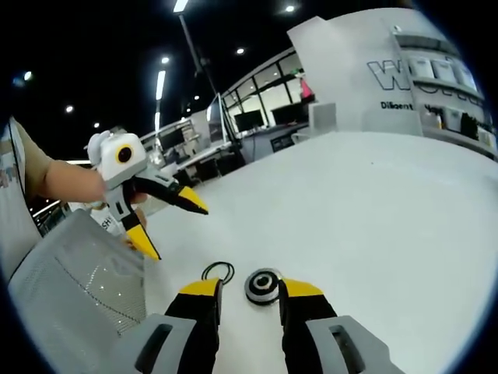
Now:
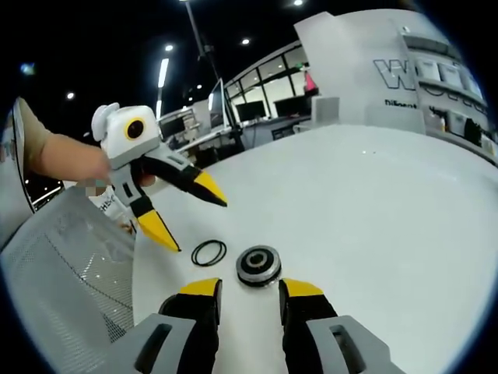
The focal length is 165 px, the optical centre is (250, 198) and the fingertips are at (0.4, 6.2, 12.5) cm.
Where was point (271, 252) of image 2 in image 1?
[276, 275]
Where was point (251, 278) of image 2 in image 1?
[259, 298]
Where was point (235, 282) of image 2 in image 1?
[244, 301]
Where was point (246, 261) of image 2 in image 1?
[253, 283]
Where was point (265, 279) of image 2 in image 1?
[271, 299]
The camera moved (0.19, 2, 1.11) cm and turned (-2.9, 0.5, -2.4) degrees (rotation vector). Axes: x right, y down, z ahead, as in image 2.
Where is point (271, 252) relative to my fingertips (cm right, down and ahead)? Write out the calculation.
Same point in image 1: (276, 275)
Lens distortion: too large to triangulate
Depth by eye: about 14.8 cm
Right of the camera: about 2.0 cm
Down from the camera: about 5.1 cm
Offset = (right, down, depth) - fingertips = (2.0, 5.1, 14.8) - (0.4, 6.2, 12.5) = (1.6, -1.1, 2.3) cm
Between the fingers? no
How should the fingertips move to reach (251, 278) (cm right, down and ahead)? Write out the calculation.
Same point in image 1: (259, 298)
Lens distortion: too large to triangulate
Depth by eye: about 13.1 cm
Right of the camera: about 0.1 cm
Down from the camera: about 6.9 cm
Offset = (right, down, depth) - fingertips = (0.1, 6.9, 13.1) - (0.4, 6.2, 12.5) = (-0.3, 0.7, 0.6) cm
Between the fingers? maybe
